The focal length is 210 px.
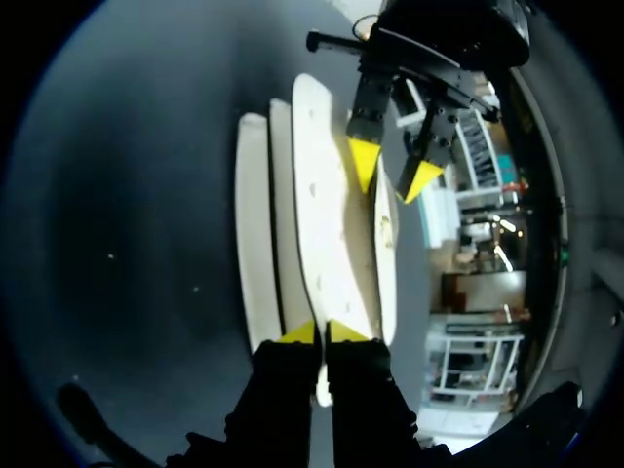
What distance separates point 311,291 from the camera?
97mm

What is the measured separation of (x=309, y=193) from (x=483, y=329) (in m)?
3.386

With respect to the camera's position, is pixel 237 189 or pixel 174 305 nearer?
pixel 174 305

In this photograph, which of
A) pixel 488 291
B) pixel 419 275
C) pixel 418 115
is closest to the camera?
pixel 419 275

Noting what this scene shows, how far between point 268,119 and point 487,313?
3539mm

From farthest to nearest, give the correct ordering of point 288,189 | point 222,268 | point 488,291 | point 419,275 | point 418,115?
point 488,291 > point 418,115 > point 419,275 > point 288,189 > point 222,268

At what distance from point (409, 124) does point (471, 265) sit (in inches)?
114.41

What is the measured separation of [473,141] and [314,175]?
112.59 inches

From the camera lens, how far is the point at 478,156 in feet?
6.081

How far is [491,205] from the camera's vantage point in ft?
7.423

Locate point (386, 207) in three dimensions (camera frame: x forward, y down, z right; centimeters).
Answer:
(16.4, -2.9, 5.4)

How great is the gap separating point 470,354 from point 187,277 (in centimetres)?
390.0

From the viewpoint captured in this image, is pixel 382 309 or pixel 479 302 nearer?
pixel 382 309

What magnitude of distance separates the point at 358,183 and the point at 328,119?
0.051 meters

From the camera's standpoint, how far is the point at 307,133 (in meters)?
0.105

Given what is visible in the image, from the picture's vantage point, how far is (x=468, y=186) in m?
2.176

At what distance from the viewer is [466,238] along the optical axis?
10.870 ft

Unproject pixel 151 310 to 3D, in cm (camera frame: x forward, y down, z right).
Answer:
(7.9, 3.7, -9.1)

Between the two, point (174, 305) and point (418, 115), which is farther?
point (418, 115)

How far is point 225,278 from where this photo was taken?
118mm

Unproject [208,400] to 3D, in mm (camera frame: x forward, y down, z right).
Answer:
(90, 103, -74)

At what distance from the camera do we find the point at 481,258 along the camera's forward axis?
124.35 inches

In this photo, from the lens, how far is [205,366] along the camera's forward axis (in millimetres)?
96
